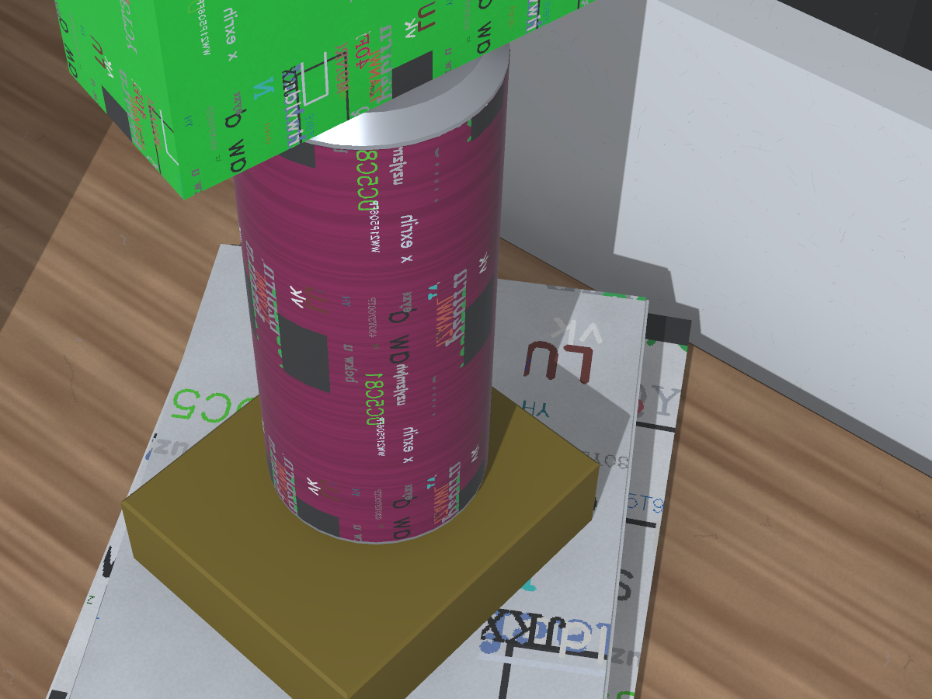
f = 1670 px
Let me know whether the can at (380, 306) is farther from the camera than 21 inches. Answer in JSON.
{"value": false}
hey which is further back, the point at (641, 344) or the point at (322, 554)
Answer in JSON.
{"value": "point at (641, 344)"}
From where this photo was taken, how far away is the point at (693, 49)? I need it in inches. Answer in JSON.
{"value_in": 17.7}
